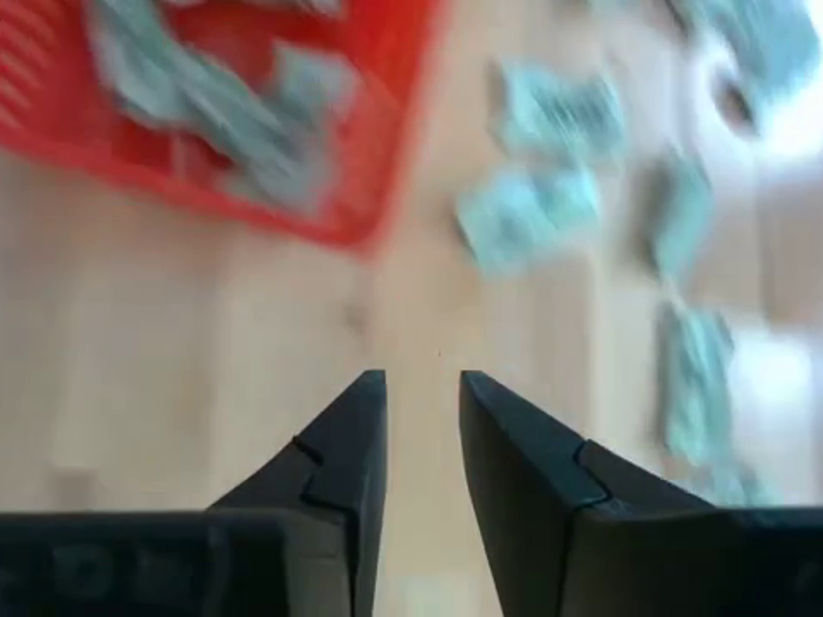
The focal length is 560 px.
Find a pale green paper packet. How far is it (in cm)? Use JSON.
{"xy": [563, 120], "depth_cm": 21.4}
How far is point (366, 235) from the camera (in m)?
0.129
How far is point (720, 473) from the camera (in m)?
0.217
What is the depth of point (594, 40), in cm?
22.7
